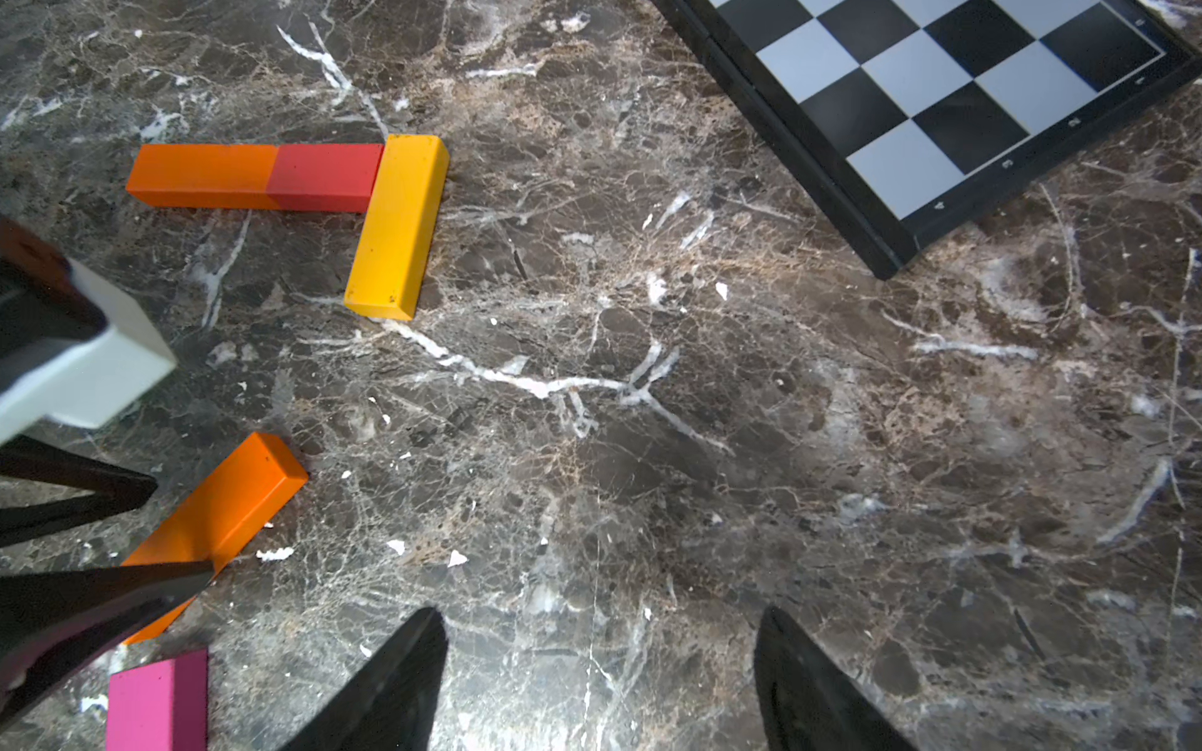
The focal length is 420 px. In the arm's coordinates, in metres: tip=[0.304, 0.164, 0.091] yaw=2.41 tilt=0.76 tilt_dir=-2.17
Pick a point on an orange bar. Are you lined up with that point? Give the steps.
Orange bar: pixel (201, 175)
Where the gripper would land if lowered vertically: (622, 579)
Error right in the image ~ -0.226 m
Error up in the image ~ 0.188 m
Image right, in the arm's axes = (cos(yaw), sin(yaw)) = (cos(2.41), sin(2.41)) = (-0.744, 0.668)
Image up, in the arm's axes = (-sin(yaw), cos(yaw)) = (-0.668, -0.744)
Move = error right * image right + error up * image up = -0.226 * (-0.744, 0.668) + 0.188 * (-0.668, -0.744) = (0.043, -0.291) m
New position = tip + move = (0.304, 0.164) + (0.043, -0.291) = (0.347, -0.127) m
Length of the move = sqrt(0.043**2 + (-0.291)**2) = 0.294 m
Lined up (within 0.02 m)? 0.294 >= 0.02, so no
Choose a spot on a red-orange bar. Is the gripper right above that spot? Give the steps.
Red-orange bar: pixel (325, 179)
Where the gripper would land if lowered vertically: (622, 579)
Error right in the image ~ -0.151 m
Error up in the image ~ 0.179 m
Image right, in the arm's axes = (cos(yaw), sin(yaw)) = (cos(2.41), sin(2.41)) = (-0.744, 0.668)
Image up, in the arm's axes = (-sin(yaw), cos(yaw)) = (-0.668, -0.744)
Move = error right * image right + error up * image up = -0.151 * (-0.744, 0.668) + 0.179 * (-0.668, -0.744) = (-0.007, -0.234) m
New position = tip + move = (0.304, 0.164) + (-0.007, -0.234) = (0.297, -0.070) m
Length of the move = sqrt((-0.007)**2 + (-0.234)**2) = 0.234 m
Lined up (within 0.02 m)? 0.234 >= 0.02, so no
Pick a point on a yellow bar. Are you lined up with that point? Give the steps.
Yellow bar: pixel (397, 228)
Where the gripper would land if lowered vertically: (622, 579)
Error right in the image ~ -0.107 m
Error up in the image ~ 0.150 m
Image right, in the arm's axes = (cos(yaw), sin(yaw)) = (cos(2.41), sin(2.41)) = (-0.744, 0.668)
Image up, in the arm's axes = (-sin(yaw), cos(yaw)) = (-0.668, -0.744)
Move = error right * image right + error up * image up = -0.107 * (-0.744, 0.668) + 0.150 * (-0.668, -0.744) = (-0.021, -0.183) m
New position = tip + move = (0.304, 0.164) + (-0.021, -0.183) = (0.283, -0.019) m
Length of the move = sqrt((-0.021)**2 + (-0.183)**2) = 0.184 m
Lined up (within 0.02 m)? 0.184 >= 0.02, so no
